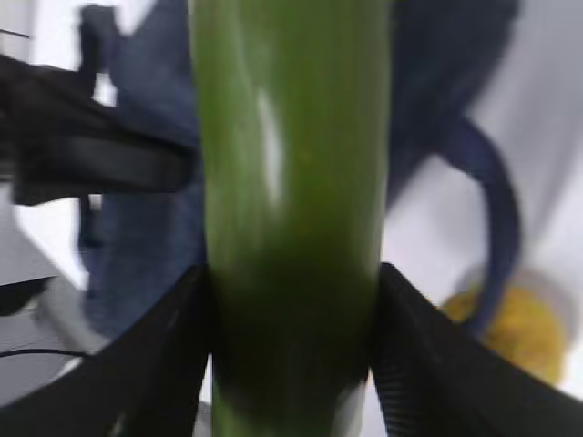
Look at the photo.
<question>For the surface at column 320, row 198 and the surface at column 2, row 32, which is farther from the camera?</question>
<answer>The surface at column 2, row 32 lies farther out.</answer>
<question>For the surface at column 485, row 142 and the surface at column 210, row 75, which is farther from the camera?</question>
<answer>The surface at column 485, row 142 lies farther out.</answer>
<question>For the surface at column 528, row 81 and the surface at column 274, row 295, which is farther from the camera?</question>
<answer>The surface at column 528, row 81 lies farther out.</answer>
